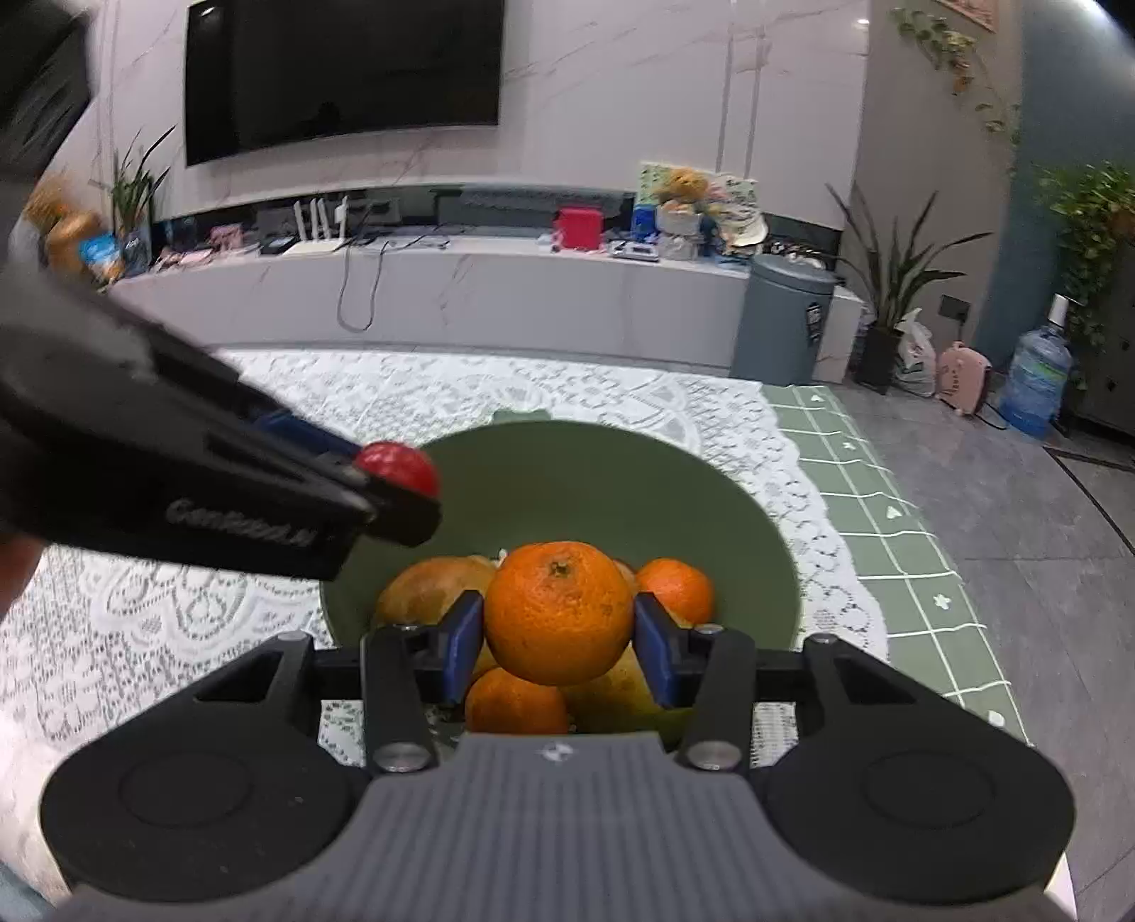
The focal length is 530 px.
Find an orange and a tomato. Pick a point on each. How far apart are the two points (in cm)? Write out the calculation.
Orange: pixel (557, 600), depth: about 12.1 cm
Tomato: pixel (396, 462), depth: about 17.4 cm
Difference in the image plane: about 6.4 cm
Depth difference = 17.4 - 12.1 = 5.3 cm
Total distance = sqrt(difference in the image plane^2 + depth difference^2) = sqrt(6.4^2 + 5.3^2) = 8.3 cm
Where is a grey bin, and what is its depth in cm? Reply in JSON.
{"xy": [786, 296], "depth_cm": 123.5}
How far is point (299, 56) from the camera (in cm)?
117.3
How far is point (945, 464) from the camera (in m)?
1.27
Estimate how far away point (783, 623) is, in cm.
19.1
